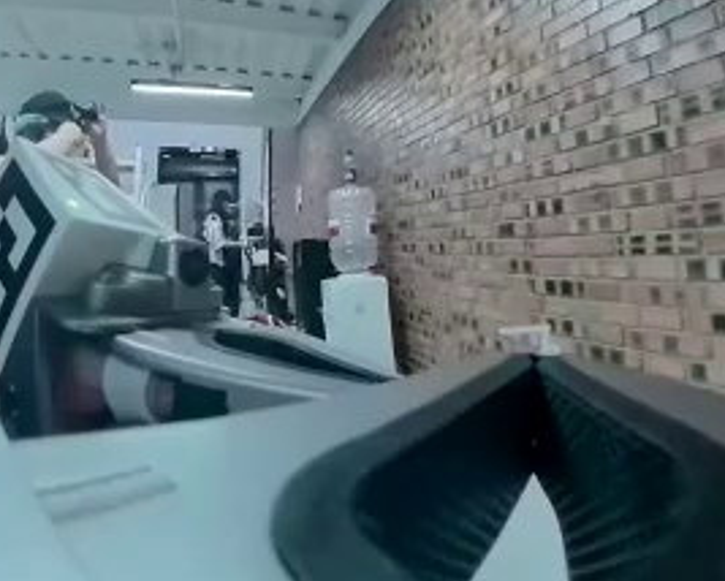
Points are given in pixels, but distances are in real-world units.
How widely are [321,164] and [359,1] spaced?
1540mm

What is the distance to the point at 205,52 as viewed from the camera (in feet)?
12.673

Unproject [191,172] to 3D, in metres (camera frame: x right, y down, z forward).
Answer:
(-2.196, -1.340, 5.308)

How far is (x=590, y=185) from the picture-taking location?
3.043ft

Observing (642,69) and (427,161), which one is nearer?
(642,69)

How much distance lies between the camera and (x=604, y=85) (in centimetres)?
81.0

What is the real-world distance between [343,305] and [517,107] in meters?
1.310

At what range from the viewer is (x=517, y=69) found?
3.672ft

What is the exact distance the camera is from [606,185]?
0.877 metres

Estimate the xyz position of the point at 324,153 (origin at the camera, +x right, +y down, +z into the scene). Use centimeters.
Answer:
(-38.5, -119.1, 372.6)

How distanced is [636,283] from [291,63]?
4.328 metres

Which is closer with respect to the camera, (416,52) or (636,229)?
(636,229)

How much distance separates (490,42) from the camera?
1.233 meters

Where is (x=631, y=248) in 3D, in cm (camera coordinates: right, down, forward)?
(62.6, -7.1, 84.4)

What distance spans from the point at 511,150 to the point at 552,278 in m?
0.440

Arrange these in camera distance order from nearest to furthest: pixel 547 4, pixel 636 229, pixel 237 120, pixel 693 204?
pixel 693 204 → pixel 636 229 → pixel 547 4 → pixel 237 120

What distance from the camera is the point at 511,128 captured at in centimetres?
119.8

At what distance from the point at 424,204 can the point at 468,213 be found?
0.386m

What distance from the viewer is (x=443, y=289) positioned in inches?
71.57

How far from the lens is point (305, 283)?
2.650m

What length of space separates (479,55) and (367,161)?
1.340 metres

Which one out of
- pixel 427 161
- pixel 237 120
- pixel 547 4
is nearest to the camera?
pixel 547 4

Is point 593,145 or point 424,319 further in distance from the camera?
point 424,319
